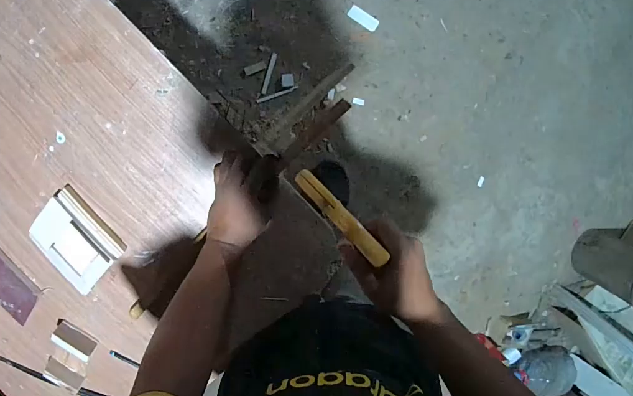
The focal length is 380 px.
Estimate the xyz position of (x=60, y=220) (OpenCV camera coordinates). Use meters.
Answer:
(-0.388, 0.026, 0.485)

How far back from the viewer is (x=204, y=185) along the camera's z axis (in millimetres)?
553

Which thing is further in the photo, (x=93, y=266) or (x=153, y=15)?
(x=153, y=15)

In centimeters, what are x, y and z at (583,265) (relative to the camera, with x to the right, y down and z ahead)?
(144.5, 33.6, 167.8)

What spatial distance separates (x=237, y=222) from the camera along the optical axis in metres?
0.51

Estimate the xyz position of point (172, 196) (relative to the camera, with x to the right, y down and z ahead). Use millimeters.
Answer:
(-217, -5, 550)

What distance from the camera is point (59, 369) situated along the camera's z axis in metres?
0.55

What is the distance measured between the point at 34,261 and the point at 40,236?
3.45 inches

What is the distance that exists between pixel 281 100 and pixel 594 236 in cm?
180.4

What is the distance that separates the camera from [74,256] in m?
0.50

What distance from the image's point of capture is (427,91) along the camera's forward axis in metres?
1.35

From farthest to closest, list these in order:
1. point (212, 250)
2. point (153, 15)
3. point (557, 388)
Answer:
point (557, 388) > point (153, 15) > point (212, 250)

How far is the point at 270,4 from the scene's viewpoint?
1.21 metres

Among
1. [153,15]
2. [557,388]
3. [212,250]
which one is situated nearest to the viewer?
[212,250]

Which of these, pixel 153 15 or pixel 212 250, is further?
pixel 153 15

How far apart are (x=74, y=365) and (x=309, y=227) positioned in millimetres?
519

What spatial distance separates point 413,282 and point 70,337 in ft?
1.88

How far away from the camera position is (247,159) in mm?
506

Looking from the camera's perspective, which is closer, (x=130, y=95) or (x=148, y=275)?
(x=130, y=95)

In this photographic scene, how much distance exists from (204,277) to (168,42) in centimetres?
105.6

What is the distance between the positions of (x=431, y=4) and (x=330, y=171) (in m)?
0.75

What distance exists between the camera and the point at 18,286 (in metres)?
0.51

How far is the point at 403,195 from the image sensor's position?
1.43 m
